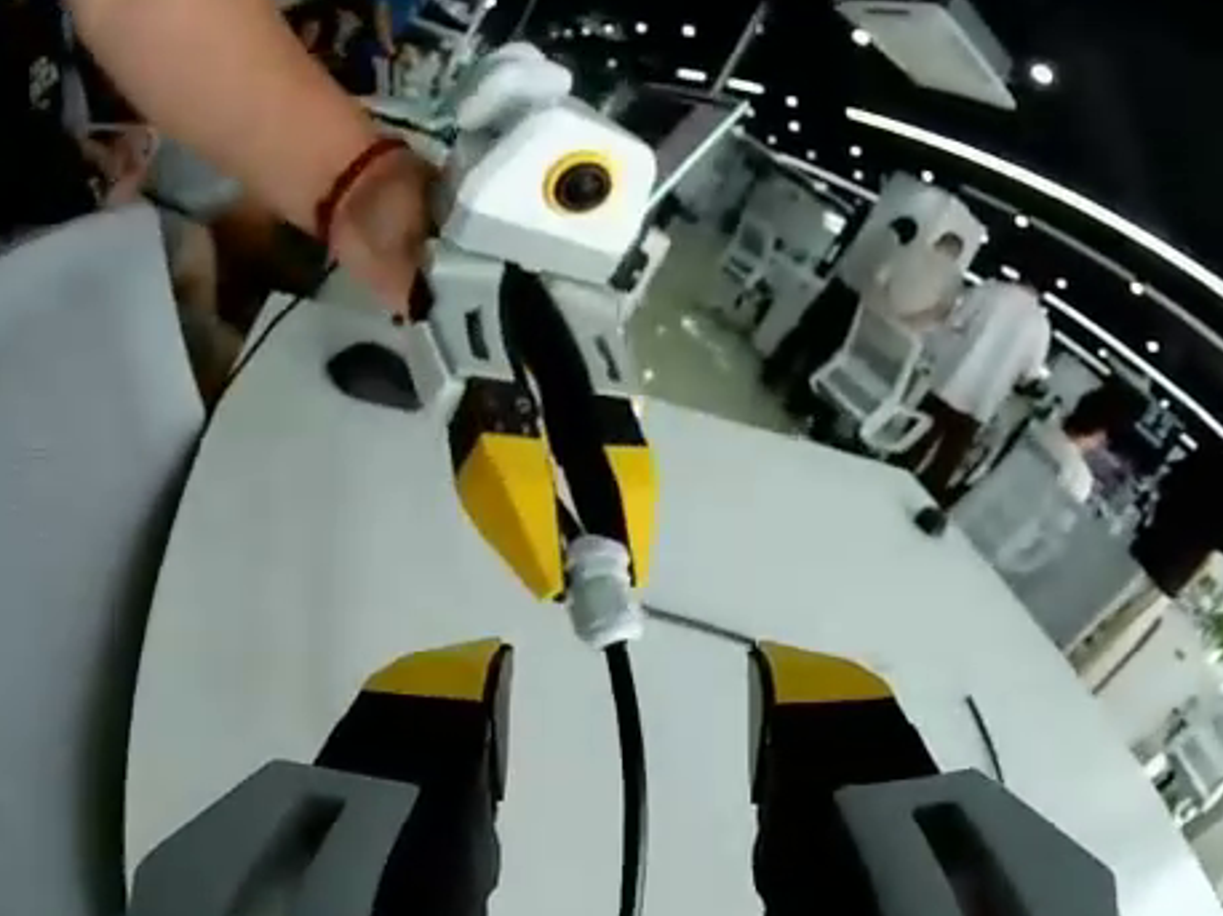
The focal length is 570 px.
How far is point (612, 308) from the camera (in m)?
0.236
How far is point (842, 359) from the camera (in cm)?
277.1
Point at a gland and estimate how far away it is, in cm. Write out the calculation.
Position in the image: (602, 596)
Edge pixels: (567, 596), (632, 580)
Size in the image = sqrt((632 - 567)**2 + (596 - 580)**2) = 67 px
Physical size ~ 1.7 cm
Depth = focal length * physical size / size in the image = 570 * 1.7 / 67 = 14.5 cm
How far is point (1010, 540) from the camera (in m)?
0.922
